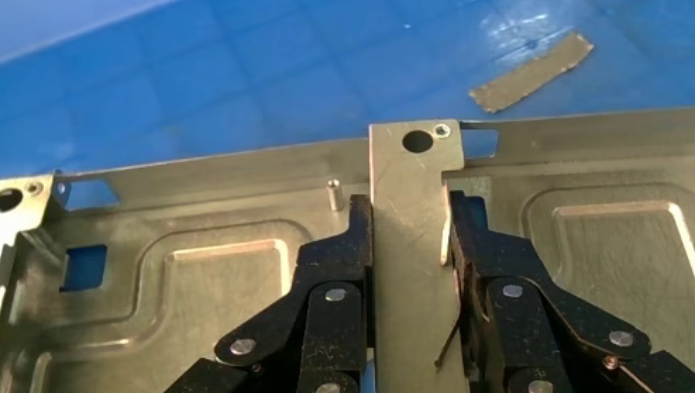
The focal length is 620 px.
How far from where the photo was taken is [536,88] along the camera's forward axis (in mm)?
265

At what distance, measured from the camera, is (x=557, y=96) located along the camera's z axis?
26.0 cm

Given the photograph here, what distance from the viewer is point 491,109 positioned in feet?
0.854

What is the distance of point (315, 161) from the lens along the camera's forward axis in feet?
0.727

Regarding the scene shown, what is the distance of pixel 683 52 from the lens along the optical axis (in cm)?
26.6

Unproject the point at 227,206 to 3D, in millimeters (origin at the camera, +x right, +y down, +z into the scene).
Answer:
(-44, 4, 230)

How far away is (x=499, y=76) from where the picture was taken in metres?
0.271

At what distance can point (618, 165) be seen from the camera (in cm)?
22.2

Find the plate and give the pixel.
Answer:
(642, 264)

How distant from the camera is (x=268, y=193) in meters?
0.230
